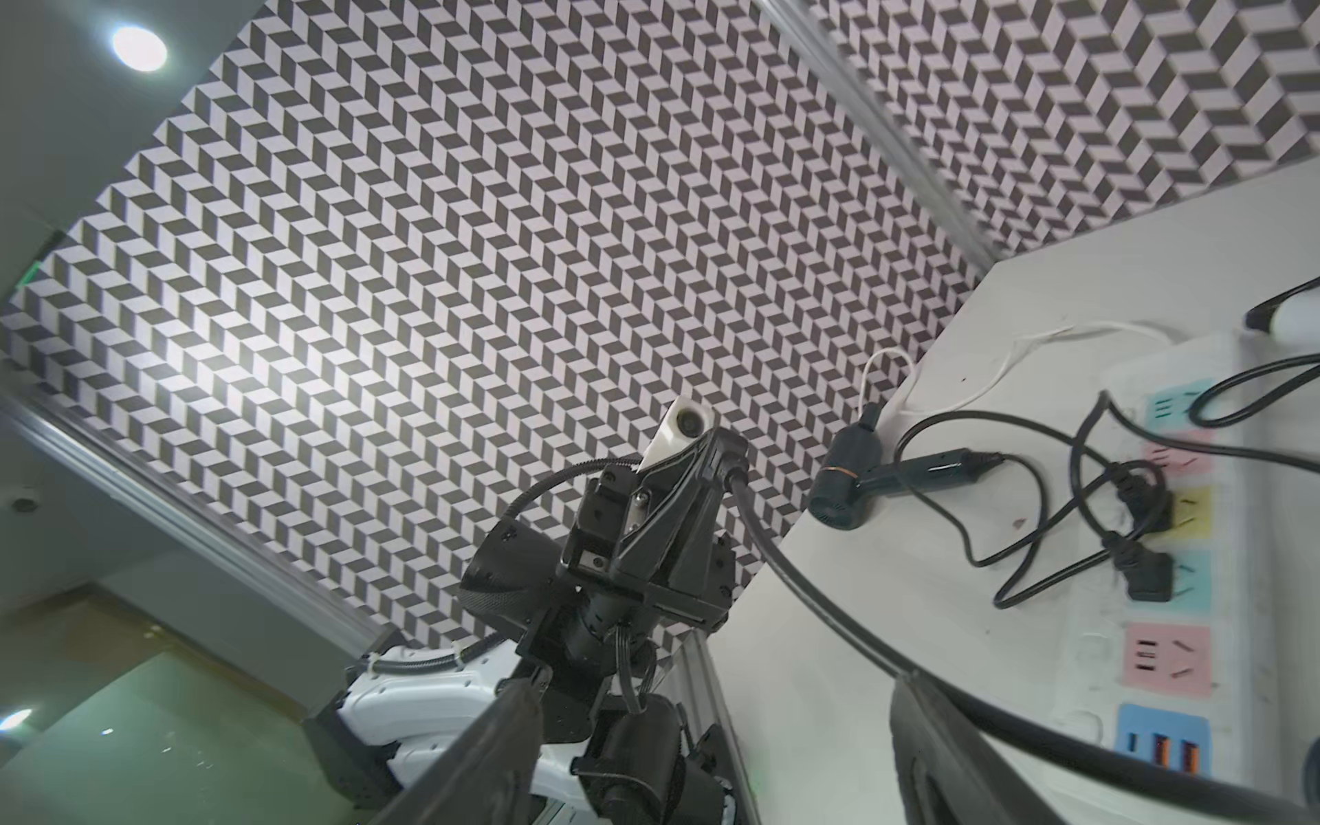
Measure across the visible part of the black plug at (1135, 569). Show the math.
Real size ≈ 2.7 cm
Opposite edges: (1127, 594), (1144, 546)
Size in pixels = √((1144 − 1127)² + (594 − 546)²) = 51 px
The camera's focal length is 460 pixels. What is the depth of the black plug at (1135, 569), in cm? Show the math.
Depth = focal length × real size ÷ size in pixels = 460 × 2.7 ÷ 51 = 24.4 cm
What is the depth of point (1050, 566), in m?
0.31
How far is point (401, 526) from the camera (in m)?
0.65
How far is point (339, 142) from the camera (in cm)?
57.9
